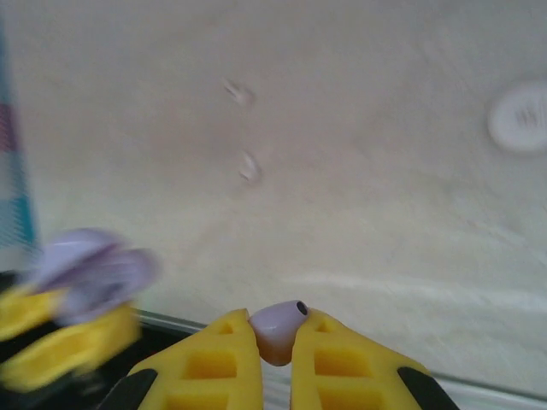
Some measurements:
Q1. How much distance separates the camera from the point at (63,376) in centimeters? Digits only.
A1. 16.5

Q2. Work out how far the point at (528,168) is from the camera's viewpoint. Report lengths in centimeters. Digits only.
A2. 25.5

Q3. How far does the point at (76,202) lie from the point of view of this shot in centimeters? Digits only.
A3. 52.0

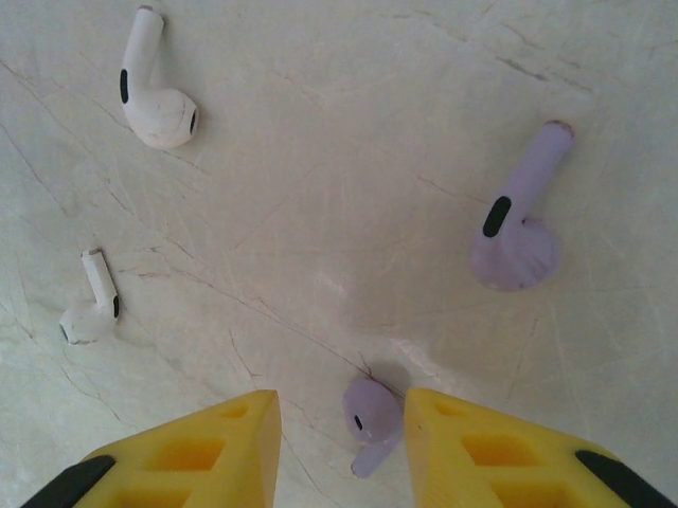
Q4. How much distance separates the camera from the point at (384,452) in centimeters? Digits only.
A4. 11.6

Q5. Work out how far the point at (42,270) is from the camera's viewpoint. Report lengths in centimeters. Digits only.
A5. 15.5

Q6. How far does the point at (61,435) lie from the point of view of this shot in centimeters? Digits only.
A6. 18.7

